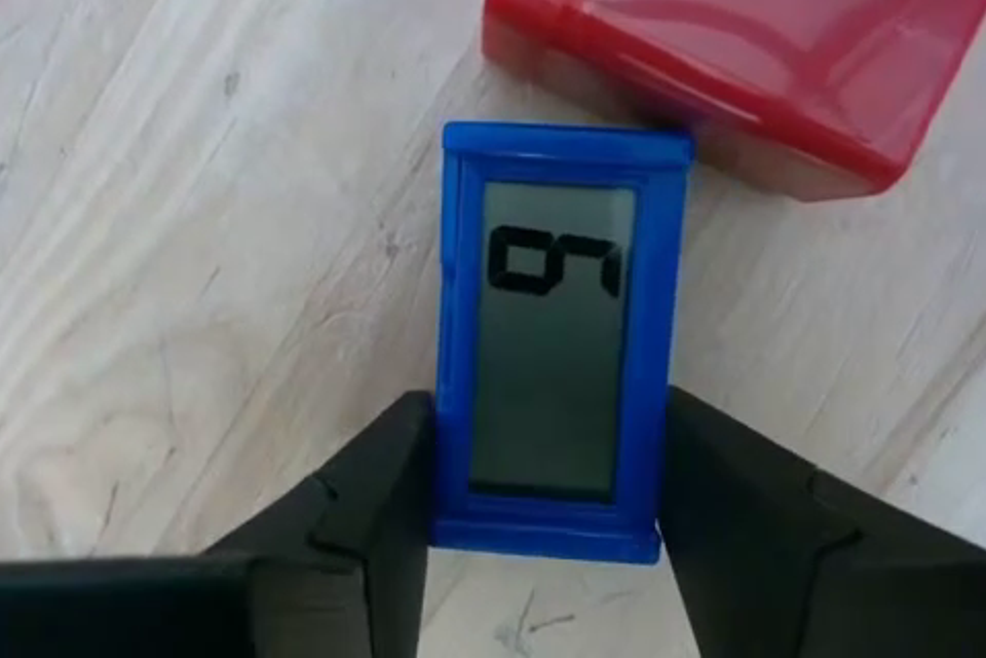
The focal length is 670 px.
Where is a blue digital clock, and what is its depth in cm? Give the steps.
Pixel: (561, 196)
Opposite edges: (538, 553), (569, 129)
Span in the image = √((569 − 538)² + (553 − 129)²) = 425 px
Physical span ≈ 5.9 cm
Depth = focal length × physical span ÷ span in the image = 670 × 5.9 ÷ 425 = 9.3 cm
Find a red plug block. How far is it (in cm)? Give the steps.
Pixel: (771, 31)
Opposite edges: (491, 58), (960, 58)
Span in the image = 960 − 491 = 469 px
Physical span ≈ 6.2 cm
Depth = focal length × physical span ÷ span in the image = 670 × 6.2 ÷ 469 = 8.9 cm
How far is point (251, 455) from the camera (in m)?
0.129
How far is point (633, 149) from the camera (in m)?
0.089
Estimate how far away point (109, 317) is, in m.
0.127
